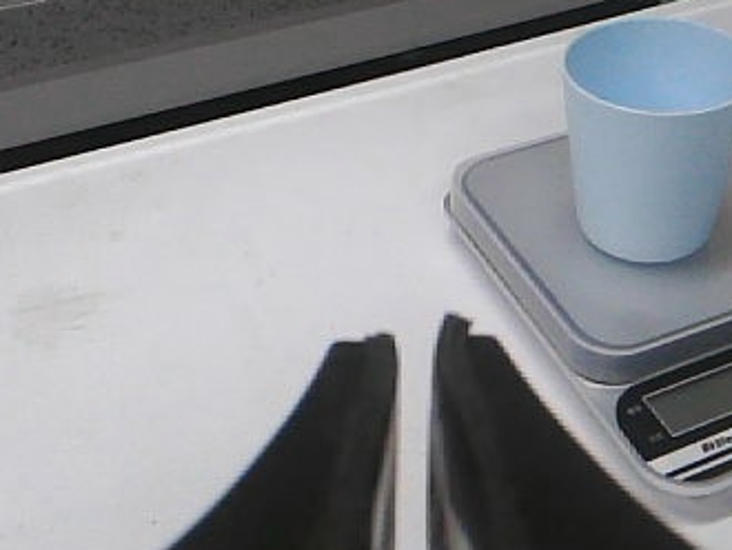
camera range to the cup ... 15.6 in
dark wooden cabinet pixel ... not visible
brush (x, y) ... brush not visible
